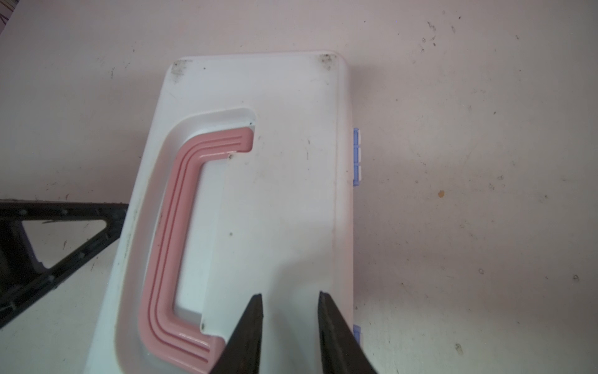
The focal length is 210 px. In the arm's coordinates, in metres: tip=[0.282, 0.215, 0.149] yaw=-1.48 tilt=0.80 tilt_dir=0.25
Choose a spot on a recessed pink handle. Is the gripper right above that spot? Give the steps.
Recessed pink handle: at (173, 338)
Spot straight below the gripper: (287, 302)
Offset right in the picture: about -0.061 m
Offset up in the picture: about -0.018 m
Picture right, in the arm's axes = (cos(yaw), sin(yaw)) = (cos(-1.48), sin(-1.48)) = (0.091, -0.996)
Picture up, in the arm's axes = (-sin(yaw), cos(yaw)) = (0.996, 0.091)
Move = offset right * picture right + offset up * picture up = -0.061 * (0.091, -0.996) + (-0.018) * (0.996, 0.091) = (-0.023, 0.059) m
Goal = tip + move = (0.282, 0.215) + (-0.023, 0.059) = (0.259, 0.274) m
Length of the move = sqrt((-0.023)^2 + 0.059^2) = 0.063 m
Lined up (within 0.02 m)? 0.063 >= 0.02, so no
